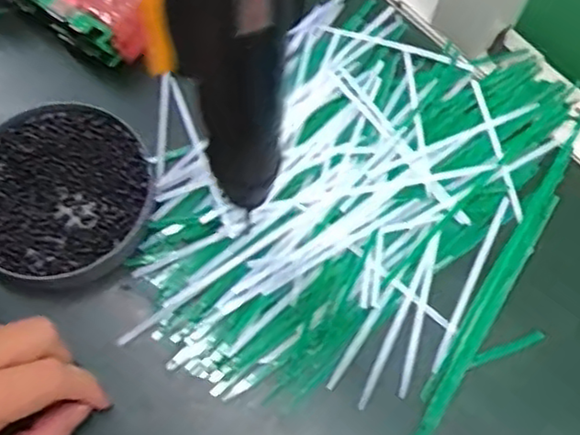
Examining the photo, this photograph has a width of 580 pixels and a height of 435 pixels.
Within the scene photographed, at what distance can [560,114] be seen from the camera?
0.44 meters

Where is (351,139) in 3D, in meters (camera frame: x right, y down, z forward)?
(0.038, -0.049, 0.429)

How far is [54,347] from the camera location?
0.34m

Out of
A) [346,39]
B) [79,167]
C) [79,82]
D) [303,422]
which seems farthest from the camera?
[79,82]

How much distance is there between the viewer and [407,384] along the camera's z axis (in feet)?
1.23

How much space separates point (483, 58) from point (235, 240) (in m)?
0.21

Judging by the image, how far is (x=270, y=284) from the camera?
38.9cm

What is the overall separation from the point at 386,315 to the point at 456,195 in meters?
0.09

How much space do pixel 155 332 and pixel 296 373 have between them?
0.08 metres

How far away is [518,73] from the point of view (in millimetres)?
453

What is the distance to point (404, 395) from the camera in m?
0.37

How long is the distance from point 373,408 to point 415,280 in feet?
0.25

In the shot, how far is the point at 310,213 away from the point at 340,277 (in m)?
0.04

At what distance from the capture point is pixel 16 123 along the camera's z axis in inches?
16.48

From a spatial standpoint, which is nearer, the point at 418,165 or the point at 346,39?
the point at 418,165

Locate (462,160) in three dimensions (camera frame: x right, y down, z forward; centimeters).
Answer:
(10.4, -3.5, 42.1)

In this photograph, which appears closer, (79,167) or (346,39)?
(79,167)

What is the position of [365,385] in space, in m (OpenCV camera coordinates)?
(0.041, 0.092, 0.377)

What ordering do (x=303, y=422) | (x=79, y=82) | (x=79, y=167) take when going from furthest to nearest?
(x=79, y=82)
(x=79, y=167)
(x=303, y=422)

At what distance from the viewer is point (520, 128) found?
1.430ft

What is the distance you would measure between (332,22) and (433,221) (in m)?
0.16

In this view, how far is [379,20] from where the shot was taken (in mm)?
471

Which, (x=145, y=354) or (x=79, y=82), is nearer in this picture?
(x=145, y=354)
